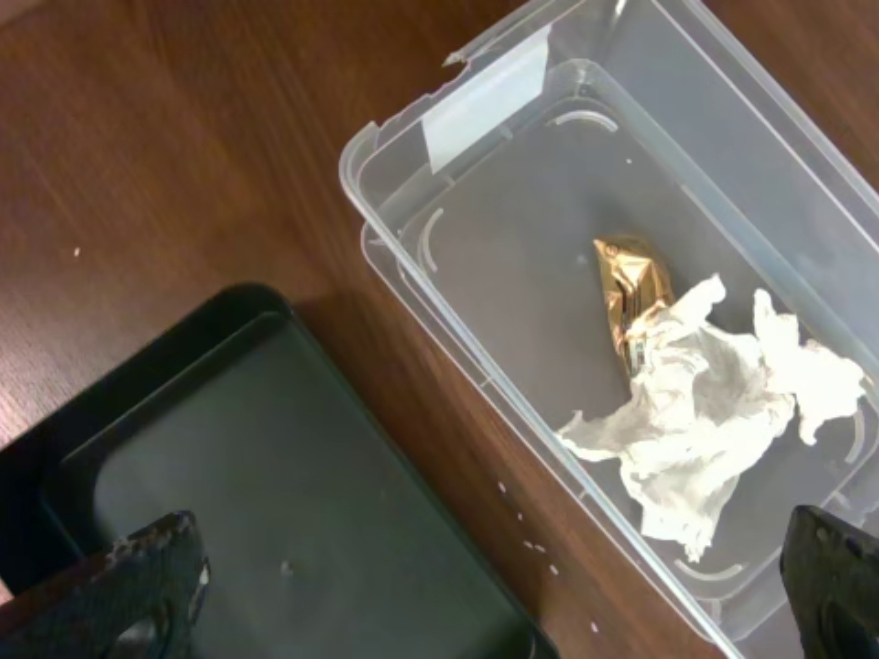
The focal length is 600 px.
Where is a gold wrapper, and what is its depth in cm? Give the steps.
Pixel: (634, 275)
Edges: (606, 309), (672, 297)
Size in pixels = sqrt((672 - 606)^2 + (309 - 297)^2) = 67 px
Actual size: about 3.9 cm
Depth = focal length * actual size / size in pixels = 600 * 3.9 / 67 = 34.9 cm
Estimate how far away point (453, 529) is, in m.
0.34
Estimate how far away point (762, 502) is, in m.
0.35
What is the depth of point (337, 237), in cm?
35.7
